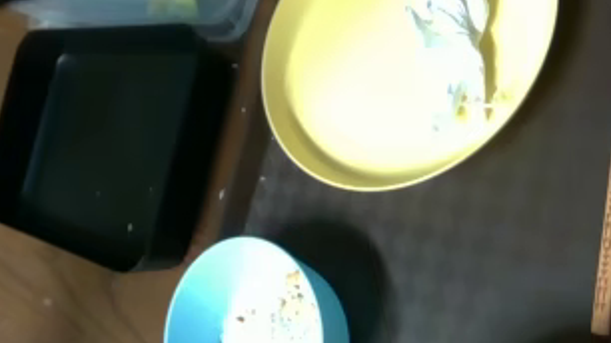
What distance separates the point at (462, 174) from the point at (510, 58) (m)? Just the number.
0.064
What distance separates the point at (278, 130) from the point at (476, 26) (m)? Just the number.
0.131
What distance separates the point at (194, 206) from the point at (472, 224) (m)? Just the number.
0.204
Where along the depth axis is the point at (194, 206), counting from the camera (m)? Just the number.
0.465
Please report the distance between the lens and the point at (510, 58). Use m. Just the number.
0.351
Estimate the camera's range to the point at (136, 230). Use m. Just the number.
0.504
0.5 m: is the point at (462, 174) farther than that from the camera? Write 1 for yes and 0 for no.
0
What's the additional depth of the point at (278, 130) compared with the point at (472, 224) (m)? Just the number.
0.068
